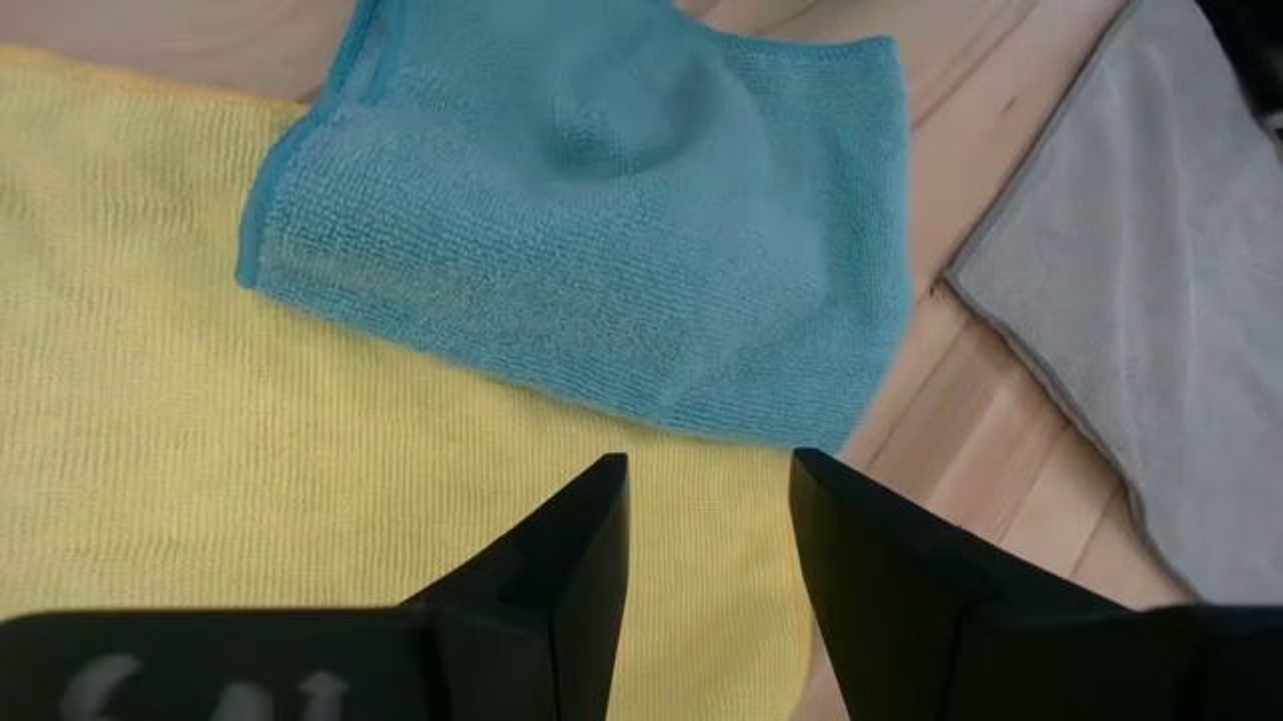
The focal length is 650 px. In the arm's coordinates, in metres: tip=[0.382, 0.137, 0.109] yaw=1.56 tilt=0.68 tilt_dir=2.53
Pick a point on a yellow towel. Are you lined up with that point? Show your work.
Yellow towel: at (243, 461)
Where the gripper would land, going straight down: (538, 488)
Offset right in the picture ≈ -0.083 m
Offset up in the picture ≈ 0.007 m
Picture right, in the arm's axes = (cos(yaw), sin(yaw)) = (cos(1.56), sin(1.56)) = (0.011, 1.000)
Picture up, in the arm's axes = (-sin(yaw), cos(yaw)) = (-1.000, 0.011)
Move = offset right · picture right + offset up · picture up = -0.083 · (0.011, 1.000) + 0.007 · (-1.000, 0.011) = (-0.008, -0.083) m
Target = tip + move = (0.382, 0.137) + (-0.008, -0.083) = (0.374, 0.054) m
Length of the move = √((-0.008)² + (-0.083)²) = 0.083 m
Lined up (within 0.02 m)? 0.083 ≥ 0.02, so no
